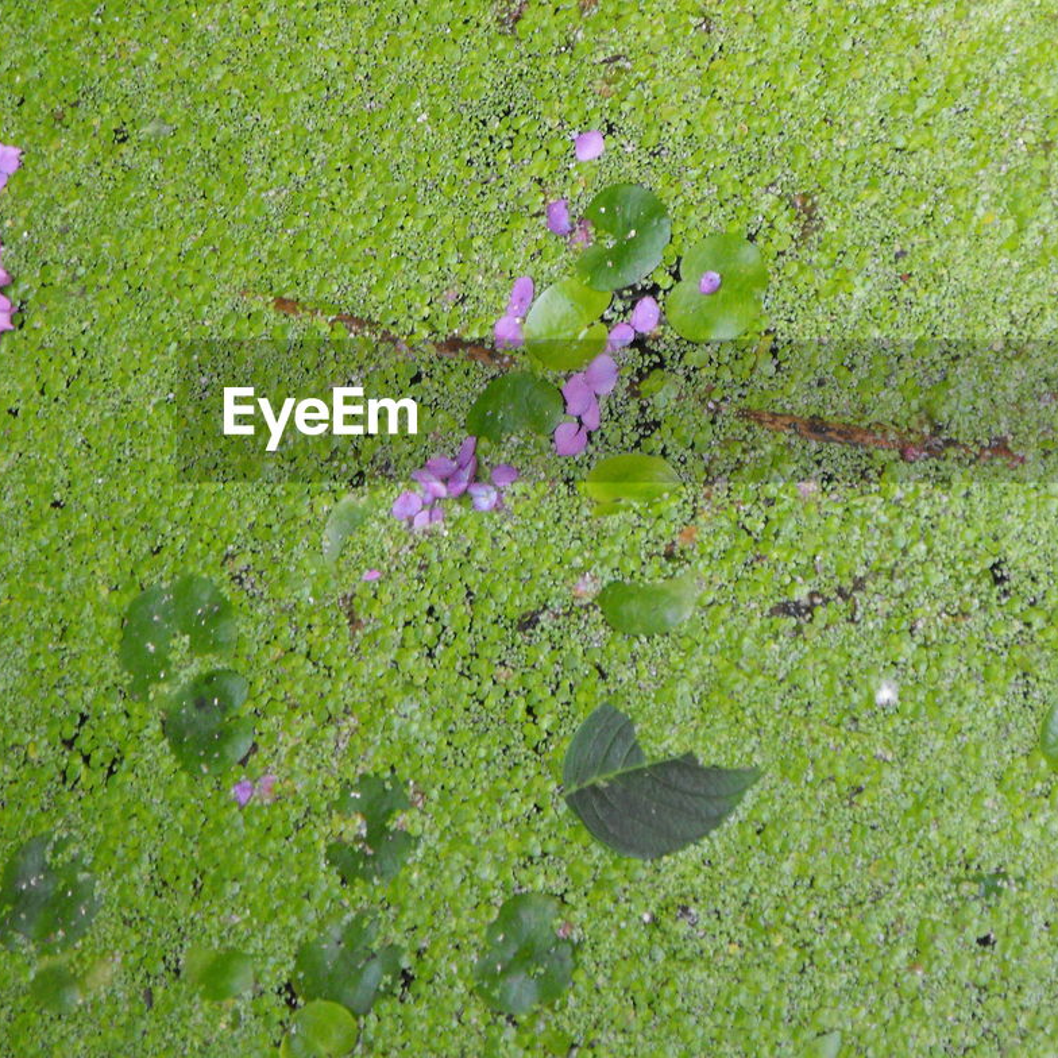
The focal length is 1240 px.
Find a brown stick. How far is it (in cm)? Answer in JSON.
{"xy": [879, 439], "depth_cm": 43.4}
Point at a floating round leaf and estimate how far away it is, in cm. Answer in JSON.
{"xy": [46, 895], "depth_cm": 46.8}
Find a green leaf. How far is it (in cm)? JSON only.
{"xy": [644, 791], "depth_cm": 42.9}
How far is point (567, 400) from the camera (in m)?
0.458
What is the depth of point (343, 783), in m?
0.454
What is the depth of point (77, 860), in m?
0.469
